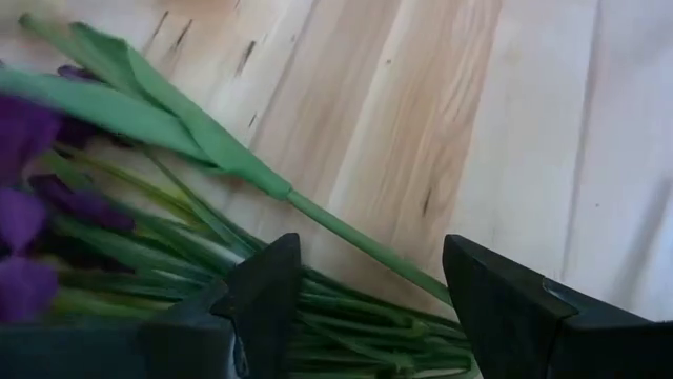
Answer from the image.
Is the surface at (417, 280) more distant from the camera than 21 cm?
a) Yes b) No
b

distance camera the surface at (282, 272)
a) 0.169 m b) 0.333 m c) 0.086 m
c

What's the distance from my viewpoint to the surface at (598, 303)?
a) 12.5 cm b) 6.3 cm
b

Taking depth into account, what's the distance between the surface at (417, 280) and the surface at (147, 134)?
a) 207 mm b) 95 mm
b

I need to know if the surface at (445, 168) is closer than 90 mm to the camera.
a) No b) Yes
a

